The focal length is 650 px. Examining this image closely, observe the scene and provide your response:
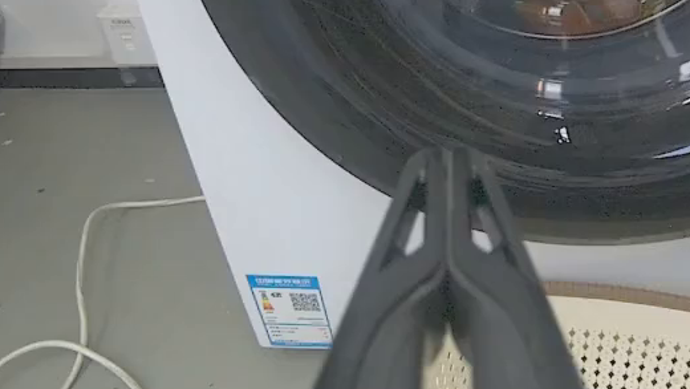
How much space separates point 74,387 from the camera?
0.777 m

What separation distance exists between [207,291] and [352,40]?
499 millimetres

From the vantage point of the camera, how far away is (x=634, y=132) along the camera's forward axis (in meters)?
0.423

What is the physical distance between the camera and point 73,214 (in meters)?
1.008

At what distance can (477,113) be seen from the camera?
0.451 meters

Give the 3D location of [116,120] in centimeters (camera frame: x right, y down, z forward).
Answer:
(-39.1, -13.1, 119.0)

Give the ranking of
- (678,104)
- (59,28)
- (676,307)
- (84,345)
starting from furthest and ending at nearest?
(59,28) → (84,345) → (676,307) → (678,104)

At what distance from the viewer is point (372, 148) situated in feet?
1.518

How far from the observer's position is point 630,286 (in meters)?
0.551

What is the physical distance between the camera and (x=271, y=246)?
609 mm

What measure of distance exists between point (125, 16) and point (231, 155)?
0.703 meters

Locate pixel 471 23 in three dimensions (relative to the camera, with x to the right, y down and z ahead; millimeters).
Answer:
(91, -124, 456)

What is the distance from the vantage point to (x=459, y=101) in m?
0.453

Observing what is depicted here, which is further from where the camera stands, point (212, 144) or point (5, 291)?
point (5, 291)

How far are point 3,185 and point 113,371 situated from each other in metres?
0.474

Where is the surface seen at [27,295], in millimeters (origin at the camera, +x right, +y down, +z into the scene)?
(-394, 124, 900)

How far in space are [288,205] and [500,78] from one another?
21.3 centimetres

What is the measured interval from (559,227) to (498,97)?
0.353ft

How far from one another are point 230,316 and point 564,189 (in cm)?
47.7

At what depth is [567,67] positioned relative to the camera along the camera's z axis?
17.98 inches

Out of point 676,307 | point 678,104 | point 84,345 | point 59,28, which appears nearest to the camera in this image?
point 678,104

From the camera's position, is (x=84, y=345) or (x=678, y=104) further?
(x=84, y=345)
